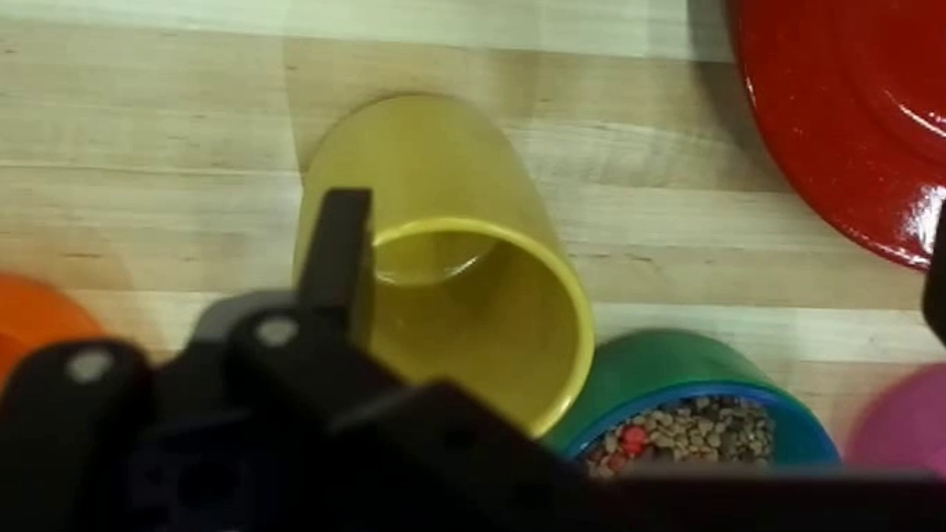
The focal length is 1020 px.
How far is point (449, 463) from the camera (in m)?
0.086
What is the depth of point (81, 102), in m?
0.349
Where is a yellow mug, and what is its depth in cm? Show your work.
Pixel: (482, 309)
Edge pixels: (331, 129), (576, 394)
Span in pixels = √((576 − 331)² + (394 − 129)²) = 361 px
True span ≈ 12.1 cm
Distance from the camera = focal length × true span / span in pixels = 1020 × 12.1 / 361 = 34.2 cm
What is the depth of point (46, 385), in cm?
10.1
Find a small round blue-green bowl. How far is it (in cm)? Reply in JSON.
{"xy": [654, 367], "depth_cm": 38.2}
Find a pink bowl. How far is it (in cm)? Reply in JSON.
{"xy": [932, 429], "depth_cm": 42.9}
